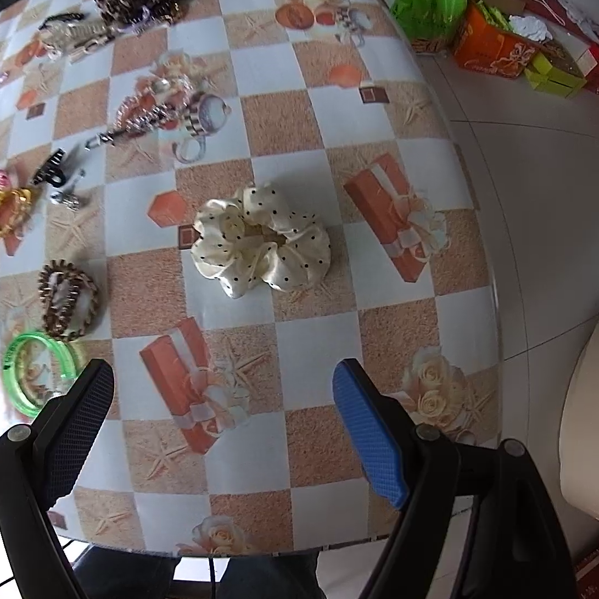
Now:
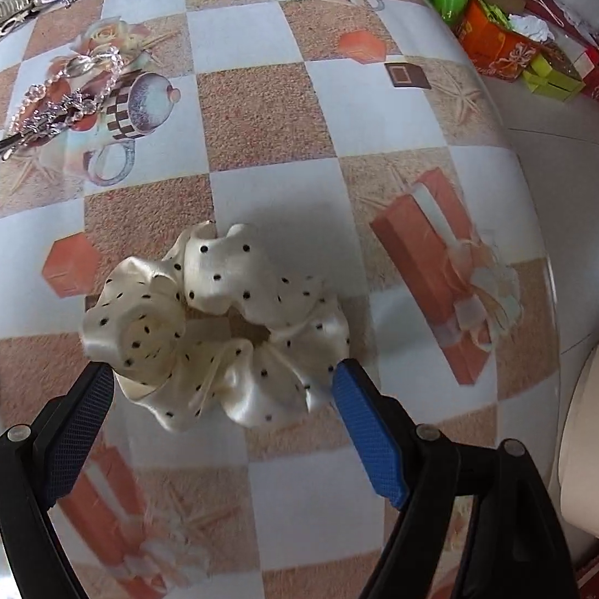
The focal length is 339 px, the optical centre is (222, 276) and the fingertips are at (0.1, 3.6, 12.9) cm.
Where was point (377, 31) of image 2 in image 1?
[356, 63]
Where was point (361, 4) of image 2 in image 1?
[347, 43]
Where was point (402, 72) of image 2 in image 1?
[369, 93]
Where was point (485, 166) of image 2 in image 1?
[424, 151]
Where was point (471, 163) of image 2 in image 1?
[413, 149]
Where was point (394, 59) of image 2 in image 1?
[365, 84]
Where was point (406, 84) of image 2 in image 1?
[371, 101]
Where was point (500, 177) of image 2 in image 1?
[436, 158]
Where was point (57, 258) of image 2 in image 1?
[158, 205]
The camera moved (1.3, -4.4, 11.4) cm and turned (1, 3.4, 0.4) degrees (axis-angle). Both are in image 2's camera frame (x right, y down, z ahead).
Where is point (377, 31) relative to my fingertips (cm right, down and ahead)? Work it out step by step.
Match in image 1: (356, 63)
Lens distortion: too large to triangulate
Depth by eye ~ 15.8 cm
Right of the camera ~ 10.0 cm
Down from the camera ~ -15.8 cm
From the fingertips = (right, down, depth) - fingertips = (10.0, -15.8, 15.8) - (0.1, 3.6, 12.9) = (9.9, -19.4, 2.9) cm
If I closed now, would that point be between the fingertips? no
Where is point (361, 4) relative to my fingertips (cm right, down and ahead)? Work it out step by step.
Match in image 1: (347, 43)
Lens distortion: too large to triangulate
Depth by eye ~ 16.3 cm
Right of the camera ~ 9.7 cm
Down from the camera ~ -18.9 cm
From the fingertips = (right, down, depth) - fingertips = (9.7, -18.9, 16.3) - (0.1, 3.6, 12.9) = (9.6, -22.5, 3.4) cm
If I closed now, would that point be between the fingertips? no
